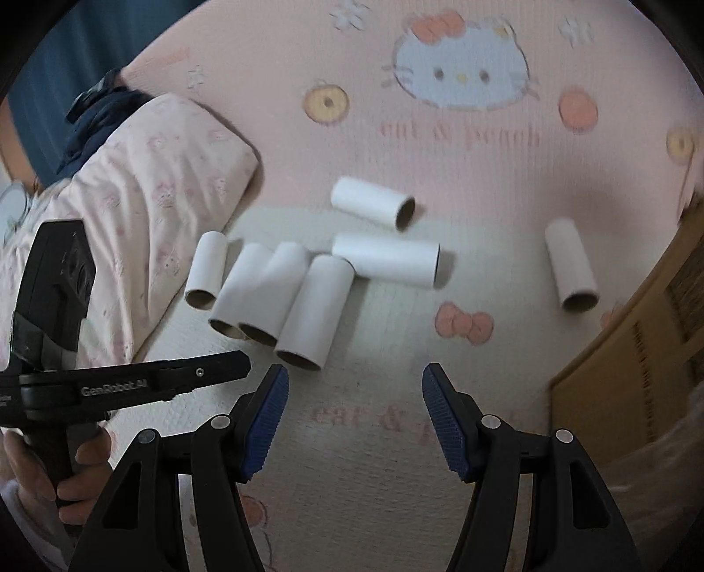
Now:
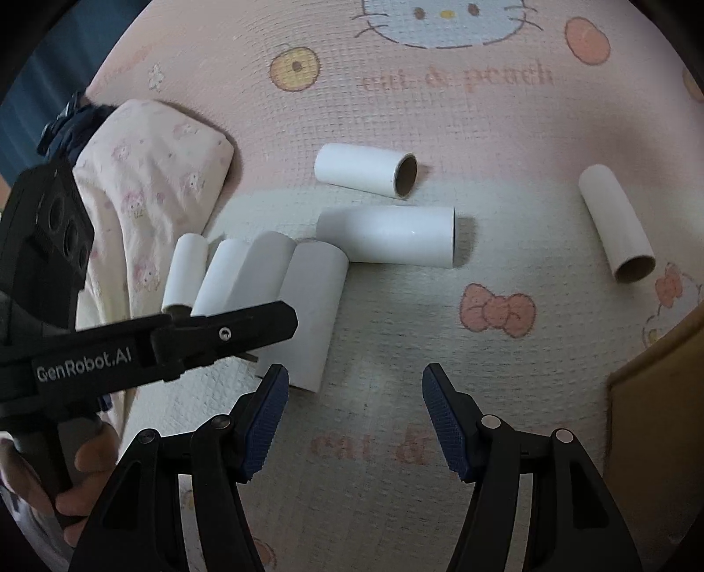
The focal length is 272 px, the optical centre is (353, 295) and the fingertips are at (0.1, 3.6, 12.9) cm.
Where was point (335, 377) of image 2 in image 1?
[335, 361]
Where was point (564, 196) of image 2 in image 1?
[531, 242]
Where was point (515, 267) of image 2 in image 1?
[482, 293]
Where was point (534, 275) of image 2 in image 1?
[496, 300]
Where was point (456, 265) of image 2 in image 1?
[436, 287]
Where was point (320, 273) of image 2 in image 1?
[332, 280]
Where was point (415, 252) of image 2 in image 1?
[405, 274]
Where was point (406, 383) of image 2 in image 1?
[391, 369]
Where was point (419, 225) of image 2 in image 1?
[411, 254]
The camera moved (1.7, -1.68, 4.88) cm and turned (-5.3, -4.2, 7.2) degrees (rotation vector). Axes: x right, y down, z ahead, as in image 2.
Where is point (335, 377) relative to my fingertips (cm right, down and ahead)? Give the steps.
In image 1: (335, 361)
Lens distortion: small
Corrected for the turn = (335, 361) rotated by (5.3, 4.2, -7.2) degrees = (362, 335)
Disparity in y = 335 − 377 = -42 px
Pixels from centre = 335 − 295 = 40 px
Depth = (focal length × move down − pixels from centre × move ahead) / disparity = (272 × (-1.68) − 40 × 4.88) / (-42) = (-456.96 − 195.2) / (-42) = -652.16 / (-42) = 15.5 cm
Right of the camera ≈ -1.1 cm
Down from the camera ≈ 4.9 cm
Offset = (right, down, depth) − fingertips = (-1.1, 4.9, 15.5) − (0.1, 3.6, 12.9) = (-1.2, 1.3, 2.6) cm
Between the fingers? no
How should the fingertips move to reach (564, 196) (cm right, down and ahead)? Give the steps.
In image 1: (531, 242)
Lens distortion: too large to triangulate
Depth ≈ 15.5 cm
Right of the camera ≈ 16.6 cm
Down from the camera ≈ -7.8 cm
Offset = (right, down, depth) − fingertips = (16.6, -7.8, 15.5) − (0.1, 3.6, 12.9) = (16.5, -11.4, 2.6) cm
Between the fingers? no
